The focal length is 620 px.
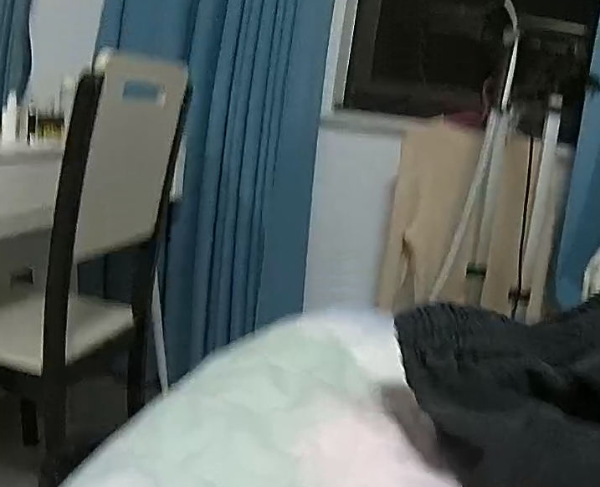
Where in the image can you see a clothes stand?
(544,187)

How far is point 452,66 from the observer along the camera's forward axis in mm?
1703

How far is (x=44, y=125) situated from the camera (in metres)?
1.477

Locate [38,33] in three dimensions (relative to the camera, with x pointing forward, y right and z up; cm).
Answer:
(155.4, -72.4, 59.5)

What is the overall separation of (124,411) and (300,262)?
0.666 metres

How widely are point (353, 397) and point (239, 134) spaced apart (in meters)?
1.425

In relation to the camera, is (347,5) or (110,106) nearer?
(110,106)

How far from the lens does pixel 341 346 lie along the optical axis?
503 millimetres

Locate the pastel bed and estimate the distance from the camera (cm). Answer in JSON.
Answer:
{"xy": [289, 452], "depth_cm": 31.8}

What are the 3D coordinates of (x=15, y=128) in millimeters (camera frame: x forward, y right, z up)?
(1383, -683, 297)

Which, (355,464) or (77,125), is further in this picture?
(77,125)

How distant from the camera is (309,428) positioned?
343 mm

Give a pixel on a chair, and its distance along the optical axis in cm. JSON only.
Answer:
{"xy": [89, 251], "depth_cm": 106.9}

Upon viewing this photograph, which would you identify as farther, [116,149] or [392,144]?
[392,144]

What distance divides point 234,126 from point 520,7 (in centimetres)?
85.9

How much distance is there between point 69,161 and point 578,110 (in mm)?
1172

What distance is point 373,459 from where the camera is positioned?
0.316 m

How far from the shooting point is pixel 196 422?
0.348m

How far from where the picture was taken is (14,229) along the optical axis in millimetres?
1132

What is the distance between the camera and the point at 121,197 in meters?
1.138
